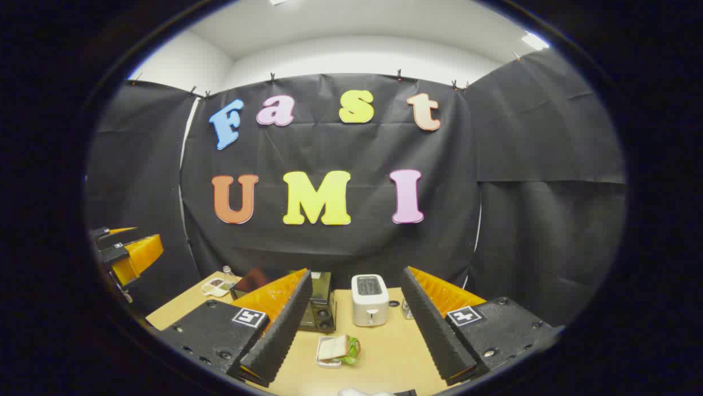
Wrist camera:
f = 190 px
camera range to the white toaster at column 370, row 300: 49 centimetres
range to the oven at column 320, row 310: 43 centimetres
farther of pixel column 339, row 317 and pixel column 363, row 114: pixel column 363, row 114
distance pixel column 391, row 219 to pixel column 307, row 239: 44 centimetres
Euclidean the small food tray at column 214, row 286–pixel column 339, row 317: 65 centimetres
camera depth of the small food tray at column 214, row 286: 61 centimetres
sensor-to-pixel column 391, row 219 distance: 88 centimetres
